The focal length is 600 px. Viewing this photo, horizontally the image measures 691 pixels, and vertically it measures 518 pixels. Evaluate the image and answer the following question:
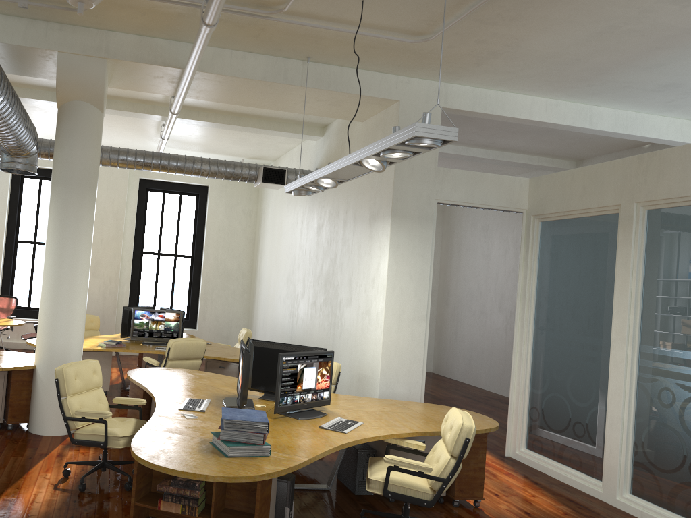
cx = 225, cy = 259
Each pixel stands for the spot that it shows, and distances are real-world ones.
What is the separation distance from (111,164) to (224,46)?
329cm

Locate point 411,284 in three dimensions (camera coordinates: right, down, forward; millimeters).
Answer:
(2194, 306, 7059)

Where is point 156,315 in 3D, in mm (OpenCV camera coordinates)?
(-1100, 889, 9442)

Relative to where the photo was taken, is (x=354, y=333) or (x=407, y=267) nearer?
(x=407, y=267)

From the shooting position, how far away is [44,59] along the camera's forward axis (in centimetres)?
666

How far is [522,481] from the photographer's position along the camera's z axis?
6325mm

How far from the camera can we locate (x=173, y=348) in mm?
7968

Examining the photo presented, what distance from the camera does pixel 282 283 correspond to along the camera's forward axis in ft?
37.0

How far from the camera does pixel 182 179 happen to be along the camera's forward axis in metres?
13.5

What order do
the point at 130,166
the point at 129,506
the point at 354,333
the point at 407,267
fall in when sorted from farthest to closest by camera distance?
the point at 130,166, the point at 354,333, the point at 407,267, the point at 129,506

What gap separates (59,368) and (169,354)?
290 cm

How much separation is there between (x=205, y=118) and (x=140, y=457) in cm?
662

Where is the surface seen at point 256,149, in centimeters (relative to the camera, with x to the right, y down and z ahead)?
(60, -215, 1171)

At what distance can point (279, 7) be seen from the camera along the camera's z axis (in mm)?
5572

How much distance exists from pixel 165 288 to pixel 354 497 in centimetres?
1630

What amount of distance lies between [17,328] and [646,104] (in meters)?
11.6

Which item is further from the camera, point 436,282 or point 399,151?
point 436,282

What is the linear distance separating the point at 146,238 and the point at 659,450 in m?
17.1

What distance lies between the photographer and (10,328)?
12.8 meters

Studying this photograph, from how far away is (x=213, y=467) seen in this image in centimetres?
360

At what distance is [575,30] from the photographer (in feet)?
18.2

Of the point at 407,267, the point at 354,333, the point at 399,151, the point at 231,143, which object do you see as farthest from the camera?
the point at 231,143

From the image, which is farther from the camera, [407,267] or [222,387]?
[407,267]
